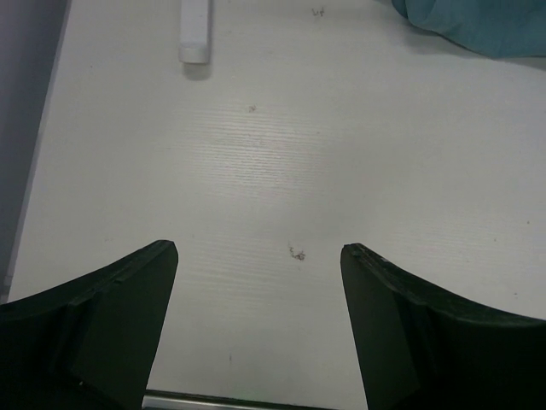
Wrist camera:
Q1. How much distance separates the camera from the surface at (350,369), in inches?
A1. The surface at (350,369) sits about 12.4 inches away.

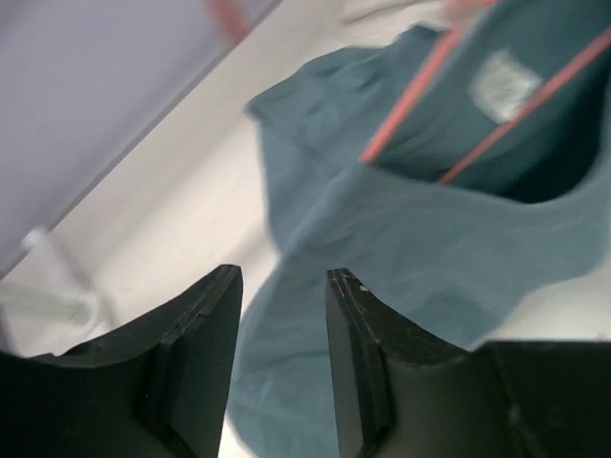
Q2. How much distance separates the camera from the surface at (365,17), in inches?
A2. The surface at (365,17) sits about 21.3 inches away.

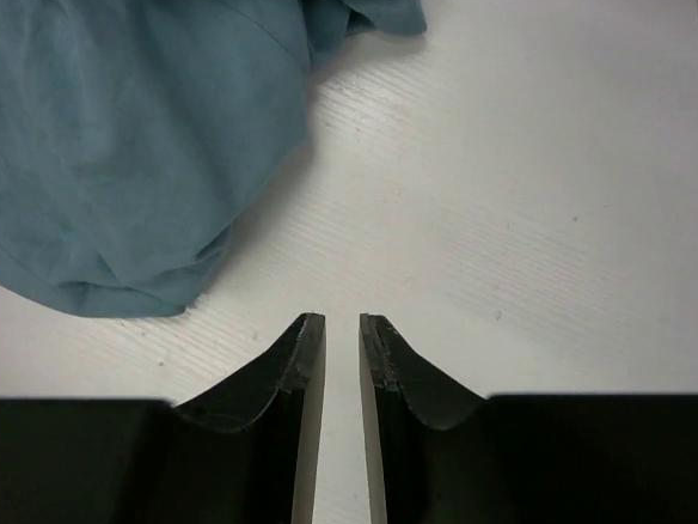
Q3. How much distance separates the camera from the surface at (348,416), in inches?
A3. The surface at (348,416) sits about 10.8 inches away.

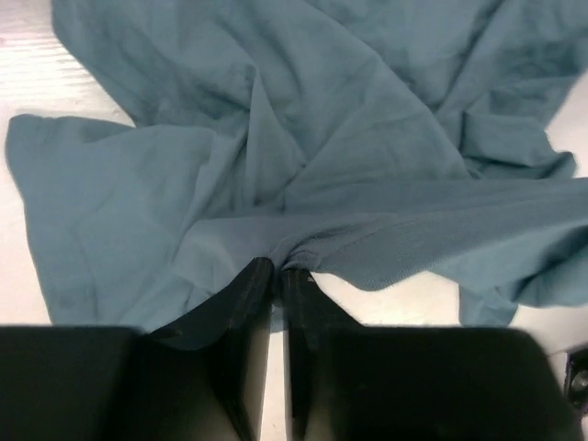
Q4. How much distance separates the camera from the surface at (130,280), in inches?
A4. The surface at (130,280) sits about 10.6 inches away.

